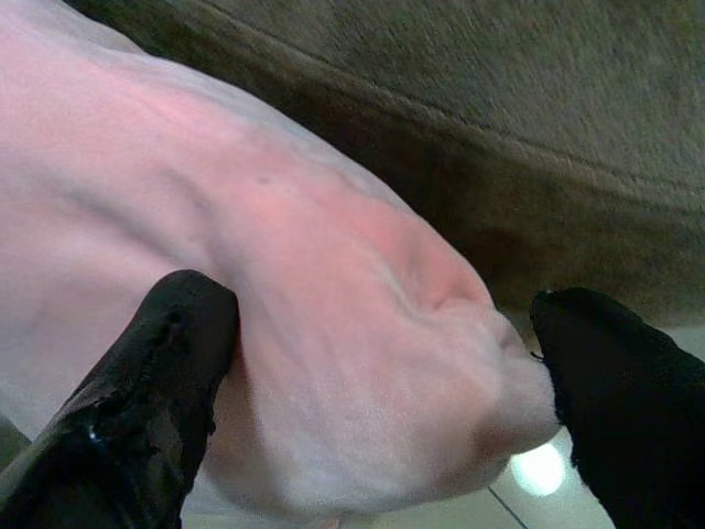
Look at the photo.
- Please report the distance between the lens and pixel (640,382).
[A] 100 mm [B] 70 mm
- B
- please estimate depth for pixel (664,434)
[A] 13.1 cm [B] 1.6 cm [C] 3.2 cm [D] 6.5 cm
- D
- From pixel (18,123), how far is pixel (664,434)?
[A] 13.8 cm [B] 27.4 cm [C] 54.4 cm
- A
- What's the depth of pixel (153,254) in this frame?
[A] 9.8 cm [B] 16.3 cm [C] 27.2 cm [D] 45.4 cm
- A
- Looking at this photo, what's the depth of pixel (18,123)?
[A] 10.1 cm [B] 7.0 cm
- A
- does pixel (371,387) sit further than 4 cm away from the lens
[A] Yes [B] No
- A
